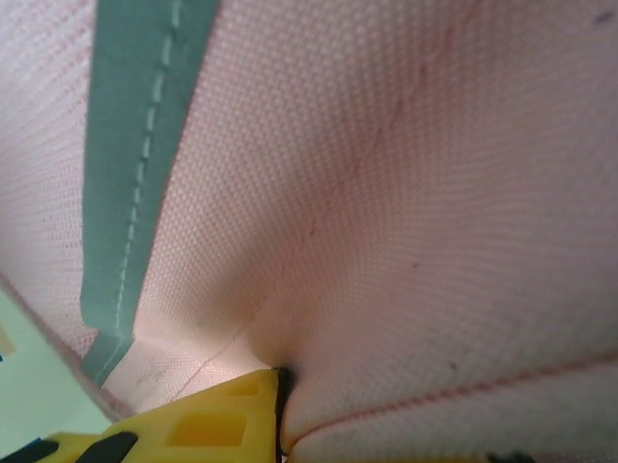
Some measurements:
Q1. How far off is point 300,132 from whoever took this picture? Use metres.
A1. 0.065

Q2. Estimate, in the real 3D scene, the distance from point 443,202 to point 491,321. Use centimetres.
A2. 1.9

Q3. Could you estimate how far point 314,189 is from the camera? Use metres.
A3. 0.070

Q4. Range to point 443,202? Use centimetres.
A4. 6.3

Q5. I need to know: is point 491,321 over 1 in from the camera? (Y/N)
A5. Y.

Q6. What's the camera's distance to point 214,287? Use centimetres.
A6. 8.4

